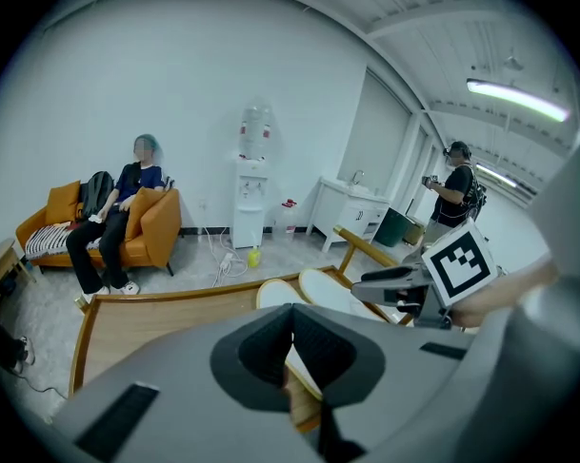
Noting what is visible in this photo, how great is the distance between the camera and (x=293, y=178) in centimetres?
155.6

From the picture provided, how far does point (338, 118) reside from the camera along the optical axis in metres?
1.371

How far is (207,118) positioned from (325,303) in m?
1.539

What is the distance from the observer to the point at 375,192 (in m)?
1.908

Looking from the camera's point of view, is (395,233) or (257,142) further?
(395,233)

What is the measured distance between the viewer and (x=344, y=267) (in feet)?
1.396

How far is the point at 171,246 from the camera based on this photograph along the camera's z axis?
97.2 cm

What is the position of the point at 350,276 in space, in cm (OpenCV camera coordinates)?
(66.0, 48.3, 144.6)

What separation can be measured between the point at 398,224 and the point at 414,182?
1.340 metres

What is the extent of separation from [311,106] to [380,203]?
1.395 metres

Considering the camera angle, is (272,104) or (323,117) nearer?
(272,104)

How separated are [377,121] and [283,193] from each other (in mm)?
1835

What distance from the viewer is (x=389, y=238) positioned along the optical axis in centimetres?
212.8

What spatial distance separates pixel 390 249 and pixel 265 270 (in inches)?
82.86

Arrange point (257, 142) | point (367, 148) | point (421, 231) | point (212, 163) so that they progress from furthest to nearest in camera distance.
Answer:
point (421, 231)
point (367, 148)
point (212, 163)
point (257, 142)

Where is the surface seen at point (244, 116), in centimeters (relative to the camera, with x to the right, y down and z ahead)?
(-36.0, -92.3, 93.8)

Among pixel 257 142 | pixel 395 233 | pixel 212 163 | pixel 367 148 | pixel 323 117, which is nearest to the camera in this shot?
pixel 257 142

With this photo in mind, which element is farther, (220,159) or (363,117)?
(363,117)

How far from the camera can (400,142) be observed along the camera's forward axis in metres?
2.025

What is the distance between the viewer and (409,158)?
2.080 metres

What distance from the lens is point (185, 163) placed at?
3.485 ft

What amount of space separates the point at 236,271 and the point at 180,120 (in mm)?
1414

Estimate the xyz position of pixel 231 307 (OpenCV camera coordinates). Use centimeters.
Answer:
(-11.9, 15.7, 26.2)
